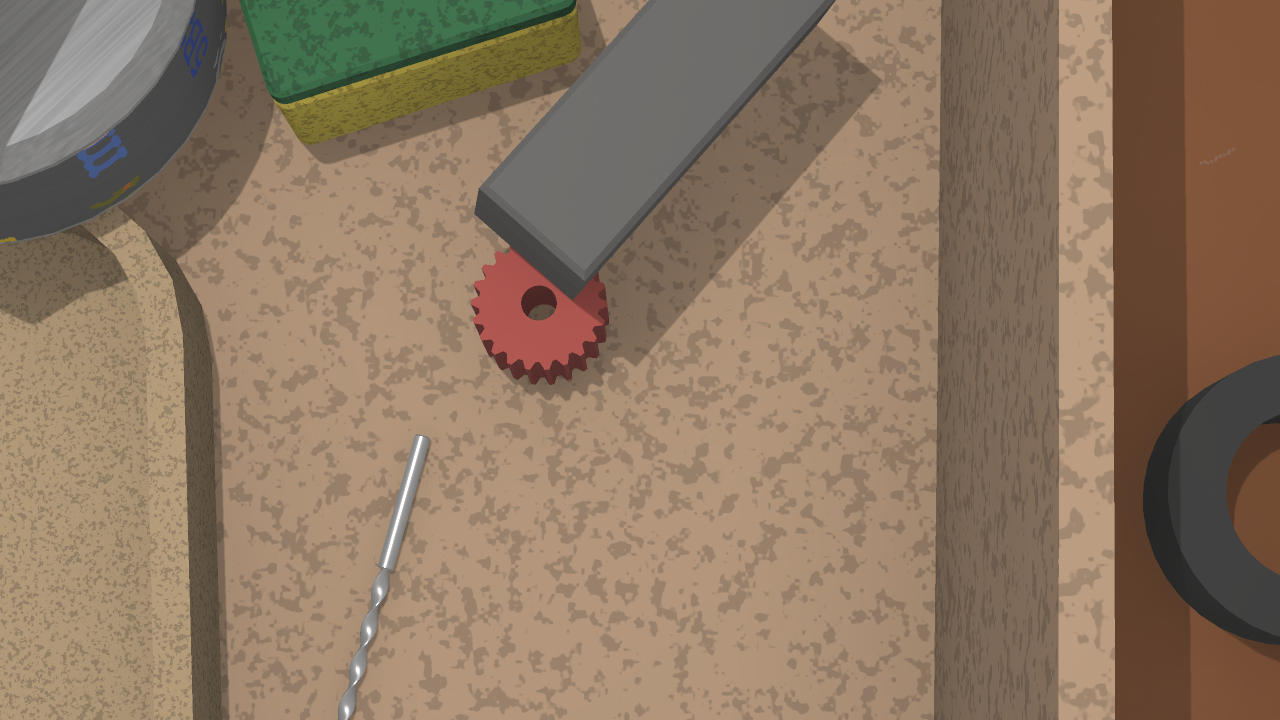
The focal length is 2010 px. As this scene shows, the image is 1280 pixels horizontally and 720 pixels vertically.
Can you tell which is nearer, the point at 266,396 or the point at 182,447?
the point at 182,447

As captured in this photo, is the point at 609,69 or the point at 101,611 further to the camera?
the point at 101,611

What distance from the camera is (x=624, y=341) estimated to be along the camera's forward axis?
1.276 feet

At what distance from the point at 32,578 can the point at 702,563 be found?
0.415 feet

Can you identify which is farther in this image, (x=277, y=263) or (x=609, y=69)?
(x=277, y=263)

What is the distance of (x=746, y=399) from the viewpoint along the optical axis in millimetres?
387

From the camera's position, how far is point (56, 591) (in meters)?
0.379

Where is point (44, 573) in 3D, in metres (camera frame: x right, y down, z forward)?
(-0.112, 0.040, 0.379)

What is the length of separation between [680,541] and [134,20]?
13.8 centimetres

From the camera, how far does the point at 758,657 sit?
379mm

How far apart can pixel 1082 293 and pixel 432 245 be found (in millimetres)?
158

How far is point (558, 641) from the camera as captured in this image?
0.380 metres

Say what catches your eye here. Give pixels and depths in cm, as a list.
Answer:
- gear (531, 337): 37.1 cm

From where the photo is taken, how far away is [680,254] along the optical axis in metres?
0.392

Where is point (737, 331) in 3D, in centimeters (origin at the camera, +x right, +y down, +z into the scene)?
(1.9, -0.6, 38.9)

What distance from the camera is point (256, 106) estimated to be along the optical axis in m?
0.397

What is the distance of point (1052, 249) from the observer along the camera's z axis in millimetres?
276

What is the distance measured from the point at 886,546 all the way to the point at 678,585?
40 mm
